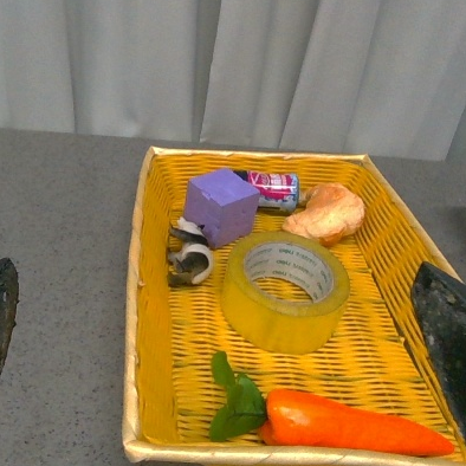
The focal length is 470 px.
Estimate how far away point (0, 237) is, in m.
0.534
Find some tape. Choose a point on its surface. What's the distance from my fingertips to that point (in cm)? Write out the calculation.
Where the fingertips would meet: at (215, 276), depth ≈ 10.2 cm
Tape: at (282, 325), depth ≈ 39.6 cm
Forward = object depth − fingertip depth = 39.6 − 10.2 = 29.4 cm
Right of the fingertips ≈ 8.6 cm
Down from the fingertips ≈ 9.5 cm
Straight-line distance = √(forward² + right² + down²) = √(29.4² + 8.6² + 9.5²) = 32.1 cm
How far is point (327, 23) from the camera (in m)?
0.628
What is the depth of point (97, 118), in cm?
74.7
